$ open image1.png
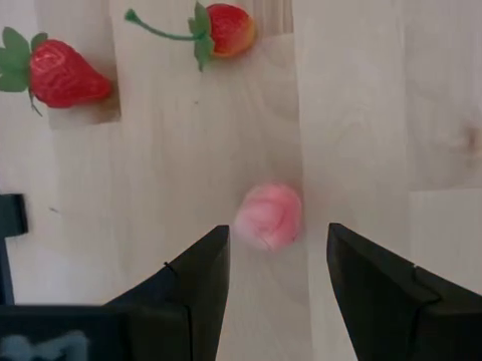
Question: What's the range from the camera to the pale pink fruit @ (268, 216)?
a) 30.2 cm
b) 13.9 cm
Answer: b)

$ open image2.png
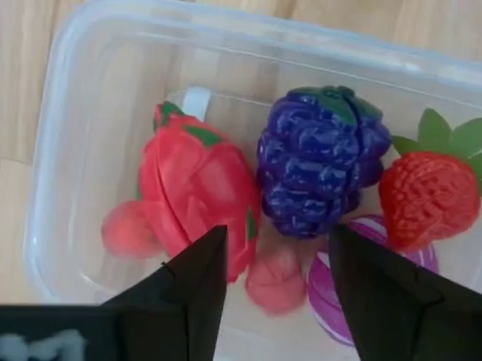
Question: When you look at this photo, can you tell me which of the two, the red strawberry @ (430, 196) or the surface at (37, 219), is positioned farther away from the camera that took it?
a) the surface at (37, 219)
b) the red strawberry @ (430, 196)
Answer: a)

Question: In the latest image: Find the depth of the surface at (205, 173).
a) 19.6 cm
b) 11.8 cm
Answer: b)

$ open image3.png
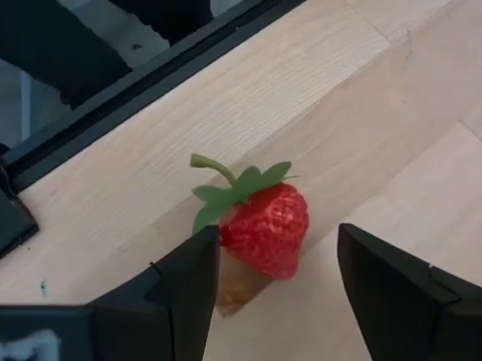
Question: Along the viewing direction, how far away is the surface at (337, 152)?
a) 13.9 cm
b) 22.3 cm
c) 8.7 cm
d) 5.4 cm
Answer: a)

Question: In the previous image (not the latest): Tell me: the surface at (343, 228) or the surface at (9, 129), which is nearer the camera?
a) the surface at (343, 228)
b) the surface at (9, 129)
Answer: a)

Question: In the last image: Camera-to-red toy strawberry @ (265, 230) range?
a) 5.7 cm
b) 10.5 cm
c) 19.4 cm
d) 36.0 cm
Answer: b)

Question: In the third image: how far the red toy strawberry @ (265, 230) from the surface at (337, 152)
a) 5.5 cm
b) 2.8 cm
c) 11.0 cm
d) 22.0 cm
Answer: a)

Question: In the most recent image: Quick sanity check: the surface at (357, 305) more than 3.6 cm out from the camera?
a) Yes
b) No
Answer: a)

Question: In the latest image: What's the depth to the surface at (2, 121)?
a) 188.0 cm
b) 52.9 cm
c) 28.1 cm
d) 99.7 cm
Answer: d)

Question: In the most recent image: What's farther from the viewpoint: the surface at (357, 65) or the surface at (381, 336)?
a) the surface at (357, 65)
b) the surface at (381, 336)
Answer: a)

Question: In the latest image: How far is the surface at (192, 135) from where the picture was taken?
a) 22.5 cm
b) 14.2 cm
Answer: b)

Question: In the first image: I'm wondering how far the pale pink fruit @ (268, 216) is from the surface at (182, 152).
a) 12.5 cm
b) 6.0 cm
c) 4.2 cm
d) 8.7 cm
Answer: b)

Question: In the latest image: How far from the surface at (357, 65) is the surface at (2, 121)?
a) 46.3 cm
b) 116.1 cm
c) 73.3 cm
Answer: b)

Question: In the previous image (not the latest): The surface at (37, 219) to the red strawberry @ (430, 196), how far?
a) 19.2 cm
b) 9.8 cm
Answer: a)

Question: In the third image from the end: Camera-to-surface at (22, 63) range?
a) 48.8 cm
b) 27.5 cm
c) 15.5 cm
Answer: c)

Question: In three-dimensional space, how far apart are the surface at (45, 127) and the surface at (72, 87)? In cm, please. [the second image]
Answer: 2.7 cm

